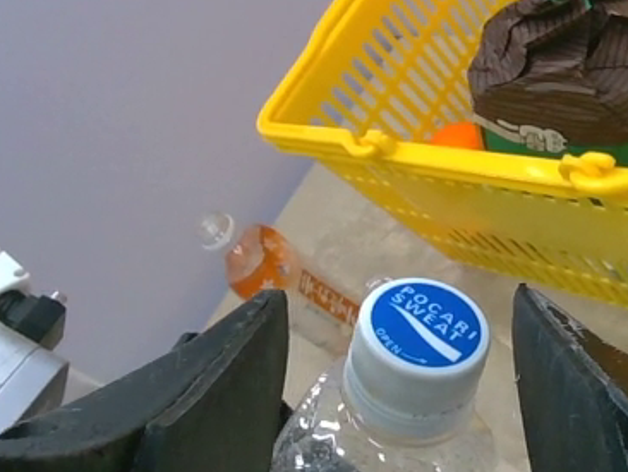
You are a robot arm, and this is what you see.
<question>What's the camera depth reading for the point at (326, 81)?
(A) 268 mm (B) 542 mm</question>
<answer>B</answer>
<question>Where along the depth axis is the point at (299, 79), counting from the camera?
(A) 932 mm (B) 301 mm (C) 530 mm</question>
<answer>C</answer>
<question>Distance of the yellow basket seen at (424, 160) from the lens?
(A) 233 mm (B) 383 mm</question>
<answer>B</answer>
<question>Which of the point at (584, 54) or the point at (55, 400) is the shorter distance from the camera?
(A) the point at (584, 54) (B) the point at (55, 400)</question>
<answer>B</answer>
<question>Now find how far the yellow basket seen at (424, 160) is from the point at (55, 400).
(A) 238 mm (B) 448 mm</question>
<answer>A</answer>
<question>Camera distance of the point at (621, 213)?
(A) 330 mm (B) 1342 mm (C) 2707 mm (D) 665 mm</question>
<answer>A</answer>
<question>Tell me the distance from the camera to the point at (368, 182).
(A) 525 mm (B) 289 mm</question>
<answer>A</answer>
